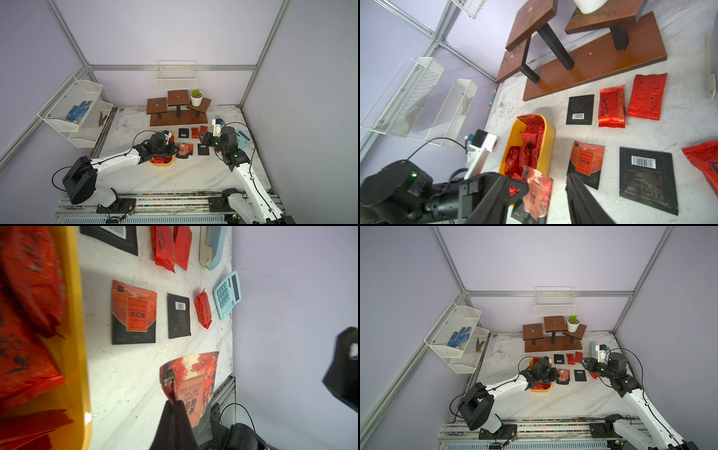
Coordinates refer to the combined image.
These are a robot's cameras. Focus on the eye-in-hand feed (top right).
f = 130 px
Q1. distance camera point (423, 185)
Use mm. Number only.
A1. 190

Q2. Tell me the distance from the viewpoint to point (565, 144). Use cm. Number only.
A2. 36.9

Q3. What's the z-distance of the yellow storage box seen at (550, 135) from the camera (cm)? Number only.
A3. 38.0

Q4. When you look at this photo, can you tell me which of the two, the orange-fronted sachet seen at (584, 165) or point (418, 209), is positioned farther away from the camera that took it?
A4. orange-fronted sachet seen at (584, 165)

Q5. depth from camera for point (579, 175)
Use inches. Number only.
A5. 12.1

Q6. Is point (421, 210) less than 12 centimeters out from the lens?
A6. Nope

